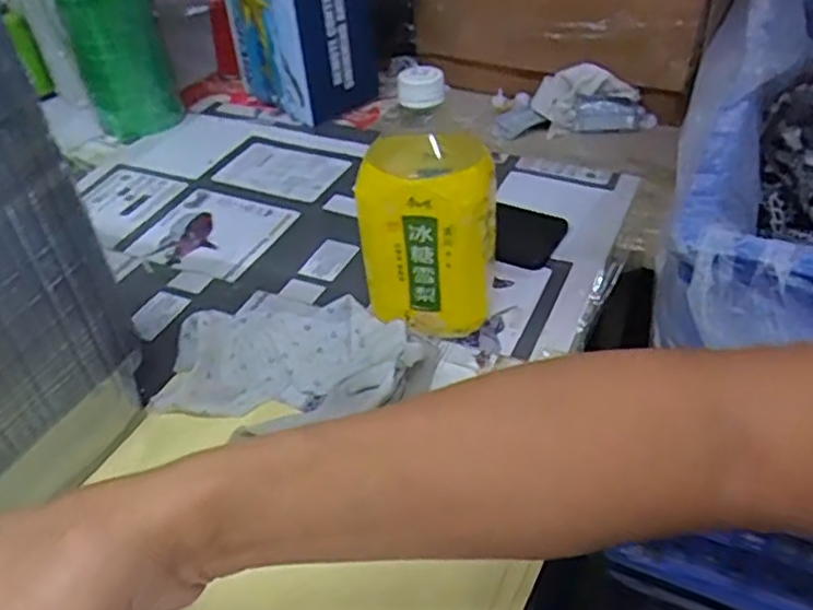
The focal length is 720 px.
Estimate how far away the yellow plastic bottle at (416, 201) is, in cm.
53.2
